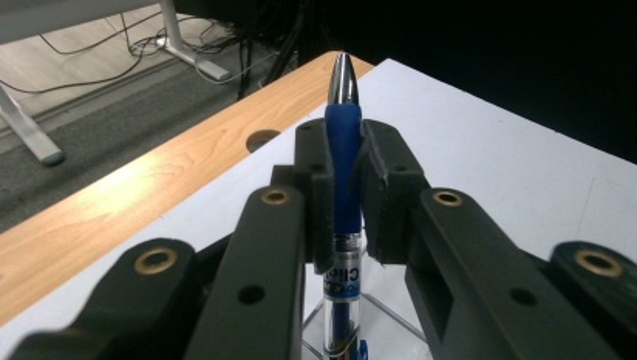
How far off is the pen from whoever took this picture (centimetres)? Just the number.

10.4

